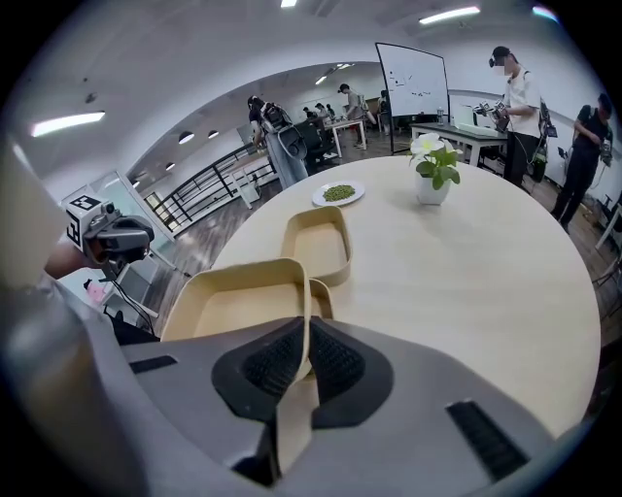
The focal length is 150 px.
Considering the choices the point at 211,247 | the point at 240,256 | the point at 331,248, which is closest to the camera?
the point at 331,248

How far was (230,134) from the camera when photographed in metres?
3.387

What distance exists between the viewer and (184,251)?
2372 millimetres

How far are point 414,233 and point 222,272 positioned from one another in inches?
12.55

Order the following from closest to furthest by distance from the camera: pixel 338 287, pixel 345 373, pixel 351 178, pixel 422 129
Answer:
1. pixel 345 373
2. pixel 338 287
3. pixel 351 178
4. pixel 422 129

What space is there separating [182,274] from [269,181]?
8.602 ft

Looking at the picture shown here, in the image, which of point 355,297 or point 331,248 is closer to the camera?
point 355,297

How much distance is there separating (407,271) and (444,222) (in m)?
0.153

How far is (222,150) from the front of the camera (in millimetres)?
3550

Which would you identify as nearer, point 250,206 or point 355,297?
point 355,297

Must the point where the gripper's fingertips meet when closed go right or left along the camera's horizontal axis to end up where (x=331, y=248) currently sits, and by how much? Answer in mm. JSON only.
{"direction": "right", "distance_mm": 47}

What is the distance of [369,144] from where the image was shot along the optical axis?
3495 millimetres

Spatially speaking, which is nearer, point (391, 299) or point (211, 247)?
point (391, 299)

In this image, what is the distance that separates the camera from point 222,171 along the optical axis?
305.3 cm

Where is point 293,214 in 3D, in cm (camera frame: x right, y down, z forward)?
(-5.0, -9.3, 41.6)

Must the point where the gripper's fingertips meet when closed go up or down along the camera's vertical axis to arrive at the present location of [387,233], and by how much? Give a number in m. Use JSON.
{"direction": "up", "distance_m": 0.077}

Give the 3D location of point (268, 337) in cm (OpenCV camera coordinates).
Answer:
(-2.5, 5.4, 7.8)

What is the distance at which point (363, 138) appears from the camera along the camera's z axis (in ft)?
9.891

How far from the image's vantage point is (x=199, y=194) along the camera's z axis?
10.710 feet

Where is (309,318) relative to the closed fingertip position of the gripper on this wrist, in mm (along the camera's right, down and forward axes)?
(6, 4, 1)

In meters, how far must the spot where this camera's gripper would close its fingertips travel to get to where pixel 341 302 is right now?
0.110

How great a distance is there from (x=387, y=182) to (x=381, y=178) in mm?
38

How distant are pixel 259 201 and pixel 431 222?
2.816 metres

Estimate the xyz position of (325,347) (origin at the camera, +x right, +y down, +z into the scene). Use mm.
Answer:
(10, 67, 86)

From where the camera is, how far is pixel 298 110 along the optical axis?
3.353 meters

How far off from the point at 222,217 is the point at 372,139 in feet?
16.010

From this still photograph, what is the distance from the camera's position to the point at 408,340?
0.138 m
